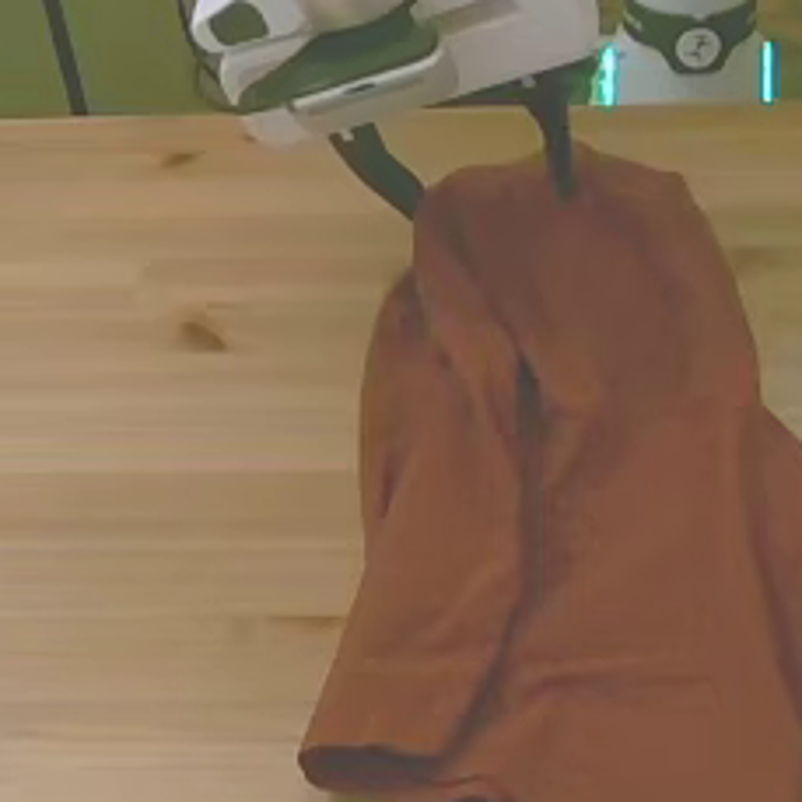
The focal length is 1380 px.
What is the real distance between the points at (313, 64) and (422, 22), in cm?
6.6
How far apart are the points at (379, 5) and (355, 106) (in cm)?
9.0
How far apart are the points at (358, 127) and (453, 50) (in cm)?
8.3
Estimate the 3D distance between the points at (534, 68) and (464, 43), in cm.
4.2
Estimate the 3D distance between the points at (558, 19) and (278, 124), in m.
0.170
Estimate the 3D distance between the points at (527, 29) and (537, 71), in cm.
3.5
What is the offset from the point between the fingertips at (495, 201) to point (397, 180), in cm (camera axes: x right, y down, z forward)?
-5.6, -1.2, -2.2
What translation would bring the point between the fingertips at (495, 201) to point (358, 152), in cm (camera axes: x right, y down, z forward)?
-7.7, -2.7, -3.6
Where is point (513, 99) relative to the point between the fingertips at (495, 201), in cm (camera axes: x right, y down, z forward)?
0.9, -5.4, -7.2
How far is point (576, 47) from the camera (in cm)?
70.3
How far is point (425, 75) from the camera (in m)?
0.723
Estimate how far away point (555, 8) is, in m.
0.686
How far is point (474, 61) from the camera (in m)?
0.714
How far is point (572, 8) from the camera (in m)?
0.688
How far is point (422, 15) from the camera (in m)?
0.698
